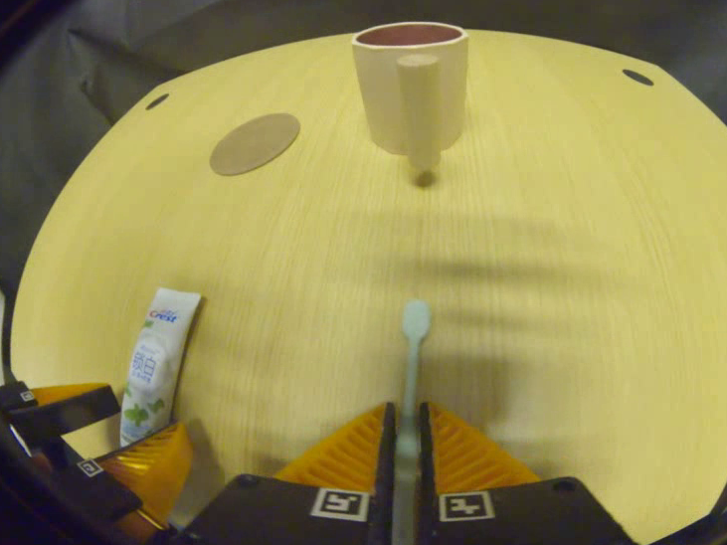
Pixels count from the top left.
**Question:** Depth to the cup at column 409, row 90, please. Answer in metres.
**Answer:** 0.137 metres

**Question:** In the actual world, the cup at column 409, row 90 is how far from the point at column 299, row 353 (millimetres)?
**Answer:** 170 millimetres

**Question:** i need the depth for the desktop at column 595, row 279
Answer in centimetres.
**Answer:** 15.3 centimetres

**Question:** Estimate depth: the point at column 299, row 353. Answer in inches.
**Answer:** 6.8 inches

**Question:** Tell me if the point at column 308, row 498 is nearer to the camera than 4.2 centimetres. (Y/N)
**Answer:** N

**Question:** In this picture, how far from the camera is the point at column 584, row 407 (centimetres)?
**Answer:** 12.4 centimetres

